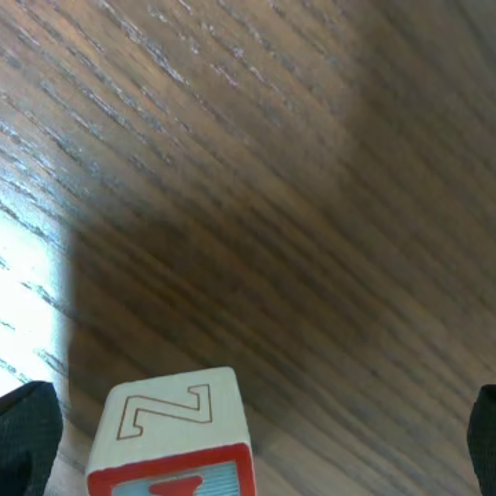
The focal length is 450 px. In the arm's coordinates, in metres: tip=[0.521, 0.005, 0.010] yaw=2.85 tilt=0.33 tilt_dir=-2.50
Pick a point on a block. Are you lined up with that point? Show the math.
Block: at (172, 445)
Where the gripper would land: (253, 397)
Error right in the picture ≈ -0.018 m
Error up in the picture ≈ 0.000 m
Picture right, in the arm's axes = (cos(yaw), sin(yaw)) = (cos(2.85), sin(2.85)) = (-0.958, 0.287)
Picture up, in the arm's axes = (-sin(yaw), cos(yaw)) = (-0.287, -0.958)
Move = error right × picture right + error up × picture up = -0.018 × (-0.958, 0.287) + 0.000 × (-0.287, -0.958) = (0.017, -0.005) m
Goal = tip + move = (0.521, 0.005) + (0.017, -0.005) = (0.538, 0.000) m
Length of the move = √(0.017² + (-0.005)²) = 0.018 m
Lined up (within 0.02 m)? 0.018 < 0.02, so yes
